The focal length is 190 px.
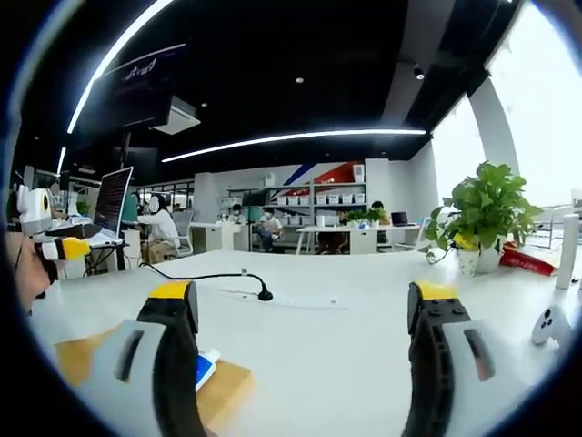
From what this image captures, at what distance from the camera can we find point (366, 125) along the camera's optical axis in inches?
145.77

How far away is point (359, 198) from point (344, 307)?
491.0 cm

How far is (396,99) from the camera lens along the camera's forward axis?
2640 millimetres

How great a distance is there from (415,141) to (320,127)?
2516 millimetres

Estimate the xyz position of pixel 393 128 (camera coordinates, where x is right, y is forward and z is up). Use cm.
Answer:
(185.6, 330.5, 148.5)

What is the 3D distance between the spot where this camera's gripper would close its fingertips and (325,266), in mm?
677

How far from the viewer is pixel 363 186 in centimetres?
511.0

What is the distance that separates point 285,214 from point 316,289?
4995 millimetres

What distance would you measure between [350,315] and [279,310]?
153mm

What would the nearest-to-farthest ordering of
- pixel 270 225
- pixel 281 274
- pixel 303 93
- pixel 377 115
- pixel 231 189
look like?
pixel 281 274 → pixel 303 93 → pixel 377 115 → pixel 270 225 → pixel 231 189

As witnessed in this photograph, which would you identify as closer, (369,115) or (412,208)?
(369,115)

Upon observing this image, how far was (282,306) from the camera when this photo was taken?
0.40m

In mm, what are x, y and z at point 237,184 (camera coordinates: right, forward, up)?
(-1892, 5681, 593)

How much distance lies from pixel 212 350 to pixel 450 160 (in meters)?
3.93

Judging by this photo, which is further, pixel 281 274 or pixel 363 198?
pixel 363 198

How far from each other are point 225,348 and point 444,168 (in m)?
4.10

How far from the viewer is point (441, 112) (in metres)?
2.58

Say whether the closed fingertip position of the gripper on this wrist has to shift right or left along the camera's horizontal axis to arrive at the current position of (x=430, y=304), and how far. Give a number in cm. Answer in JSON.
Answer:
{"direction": "right", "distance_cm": 5.3}

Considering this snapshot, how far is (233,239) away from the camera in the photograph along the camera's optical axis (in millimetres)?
3575

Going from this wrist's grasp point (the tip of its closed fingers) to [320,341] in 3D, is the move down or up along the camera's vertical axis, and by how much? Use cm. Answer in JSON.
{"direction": "down", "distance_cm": 17.0}

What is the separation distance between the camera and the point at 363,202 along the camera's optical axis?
16.357ft

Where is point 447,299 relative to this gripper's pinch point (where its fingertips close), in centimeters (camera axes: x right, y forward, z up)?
(6.5, -6.0, 0.6)

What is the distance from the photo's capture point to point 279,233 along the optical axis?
14.837ft

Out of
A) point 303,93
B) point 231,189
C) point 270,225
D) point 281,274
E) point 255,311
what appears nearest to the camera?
point 255,311

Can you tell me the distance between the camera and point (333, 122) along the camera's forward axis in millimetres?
3700

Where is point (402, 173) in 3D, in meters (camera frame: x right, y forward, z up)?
(2.883, 4.837, 0.851)

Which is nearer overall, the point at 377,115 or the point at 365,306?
the point at 365,306
